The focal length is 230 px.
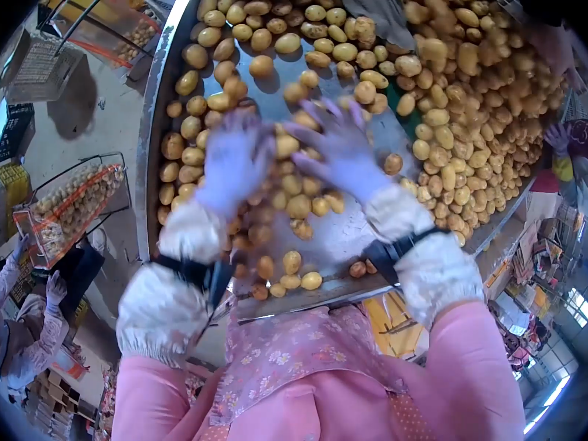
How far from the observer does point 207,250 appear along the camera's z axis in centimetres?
27.4

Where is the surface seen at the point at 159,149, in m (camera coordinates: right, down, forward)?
(-0.234, -0.127, 0.330)

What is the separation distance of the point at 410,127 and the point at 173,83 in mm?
470

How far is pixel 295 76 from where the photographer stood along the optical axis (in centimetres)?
34.1

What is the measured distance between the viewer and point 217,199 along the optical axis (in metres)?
0.292

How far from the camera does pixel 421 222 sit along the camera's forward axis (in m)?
0.289

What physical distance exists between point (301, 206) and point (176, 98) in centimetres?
31.5

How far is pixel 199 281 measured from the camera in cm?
26.8

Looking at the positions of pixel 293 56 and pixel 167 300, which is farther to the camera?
pixel 293 56

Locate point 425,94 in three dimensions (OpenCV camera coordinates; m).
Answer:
(0.263, -0.259, 0.345)

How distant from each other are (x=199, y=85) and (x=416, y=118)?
436 mm

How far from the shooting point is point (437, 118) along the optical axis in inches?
13.47

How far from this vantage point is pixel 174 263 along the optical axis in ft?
0.821

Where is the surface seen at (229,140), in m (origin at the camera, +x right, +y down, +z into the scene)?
(-0.091, -0.116, 0.301)

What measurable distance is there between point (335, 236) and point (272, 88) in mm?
331

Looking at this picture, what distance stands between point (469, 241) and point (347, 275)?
40.2 cm

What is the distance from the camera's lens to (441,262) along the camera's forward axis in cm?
25.2

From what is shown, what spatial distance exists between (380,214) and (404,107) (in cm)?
23.6

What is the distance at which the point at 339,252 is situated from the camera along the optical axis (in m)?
0.516
